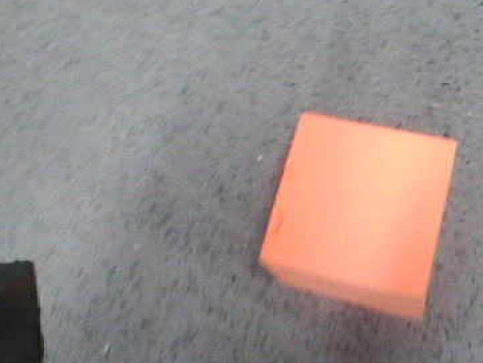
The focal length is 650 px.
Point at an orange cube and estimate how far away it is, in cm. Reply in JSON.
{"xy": [363, 212], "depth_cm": 24.0}
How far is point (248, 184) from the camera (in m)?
0.319
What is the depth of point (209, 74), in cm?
34.6
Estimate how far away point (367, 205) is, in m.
0.241
